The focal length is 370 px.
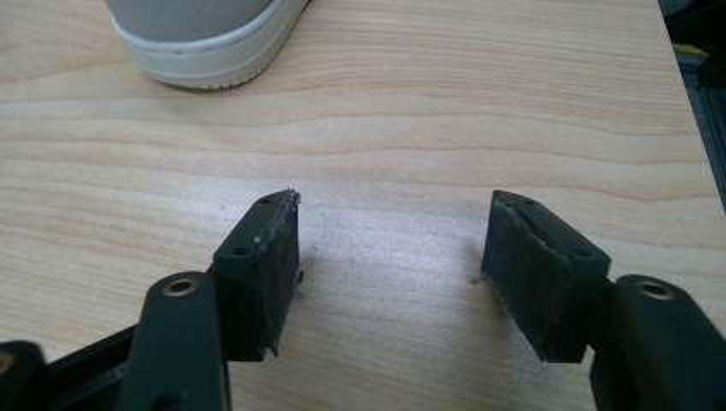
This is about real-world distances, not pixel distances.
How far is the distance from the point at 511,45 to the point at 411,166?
0.252 feet

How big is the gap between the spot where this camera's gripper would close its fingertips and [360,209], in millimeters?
12

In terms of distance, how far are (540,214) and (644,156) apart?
0.078 meters

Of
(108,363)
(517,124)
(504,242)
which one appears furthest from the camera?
(517,124)

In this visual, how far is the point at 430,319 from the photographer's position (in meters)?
0.101

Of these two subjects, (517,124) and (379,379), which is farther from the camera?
(517,124)

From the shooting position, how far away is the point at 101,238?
114 millimetres

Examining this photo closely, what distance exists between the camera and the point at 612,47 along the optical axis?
0.503 ft

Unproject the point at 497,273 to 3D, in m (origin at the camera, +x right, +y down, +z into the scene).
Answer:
(0.032, 0.016, 0.087)

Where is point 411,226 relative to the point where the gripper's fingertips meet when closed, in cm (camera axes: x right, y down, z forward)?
(0.6, 0.0, 0.2)

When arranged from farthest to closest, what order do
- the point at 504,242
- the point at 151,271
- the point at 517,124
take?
the point at 517,124 > the point at 151,271 > the point at 504,242

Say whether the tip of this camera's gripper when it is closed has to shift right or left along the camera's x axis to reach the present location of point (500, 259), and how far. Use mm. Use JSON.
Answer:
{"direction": "right", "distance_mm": 23}

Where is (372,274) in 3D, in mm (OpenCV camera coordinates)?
(3, 20, 107)

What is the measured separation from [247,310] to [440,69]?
120mm

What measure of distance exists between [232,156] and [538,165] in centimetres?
10.4

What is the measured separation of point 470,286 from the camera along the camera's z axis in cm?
10.5

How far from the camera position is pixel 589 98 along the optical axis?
0.457 feet

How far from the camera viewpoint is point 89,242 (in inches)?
4.46

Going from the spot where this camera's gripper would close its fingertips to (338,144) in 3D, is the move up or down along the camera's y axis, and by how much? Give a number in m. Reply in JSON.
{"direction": "up", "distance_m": 0.028}

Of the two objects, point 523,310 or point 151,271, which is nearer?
point 523,310

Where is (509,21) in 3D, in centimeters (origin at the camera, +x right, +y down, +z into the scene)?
(6.5, -8.1, 16.3)

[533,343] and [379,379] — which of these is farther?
[379,379]

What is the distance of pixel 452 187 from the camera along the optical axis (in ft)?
0.397

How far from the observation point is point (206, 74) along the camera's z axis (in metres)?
0.132

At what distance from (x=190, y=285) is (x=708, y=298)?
5.18 inches

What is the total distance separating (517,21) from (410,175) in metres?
0.097

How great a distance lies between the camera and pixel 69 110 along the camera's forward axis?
5.53 inches
